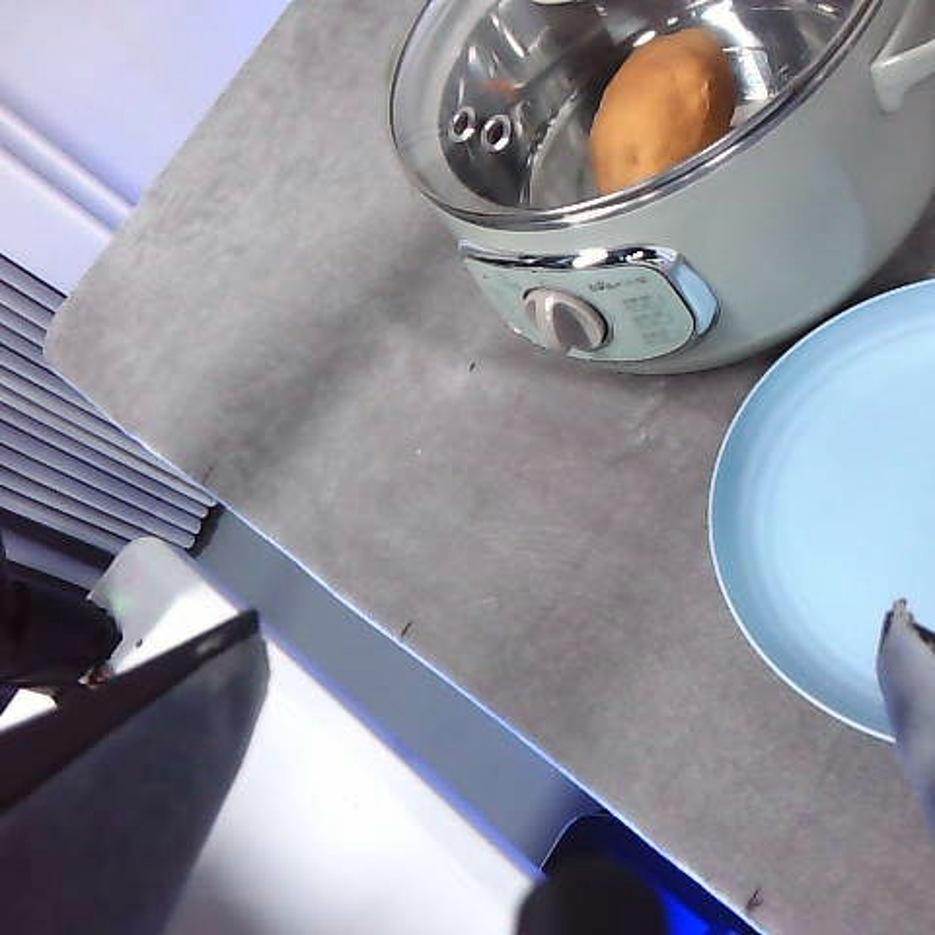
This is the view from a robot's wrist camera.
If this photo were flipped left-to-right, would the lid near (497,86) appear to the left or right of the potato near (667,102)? right
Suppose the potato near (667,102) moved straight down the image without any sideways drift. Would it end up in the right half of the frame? yes
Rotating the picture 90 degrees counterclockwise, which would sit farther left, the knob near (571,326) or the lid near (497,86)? the lid
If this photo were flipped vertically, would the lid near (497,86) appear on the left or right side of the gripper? left
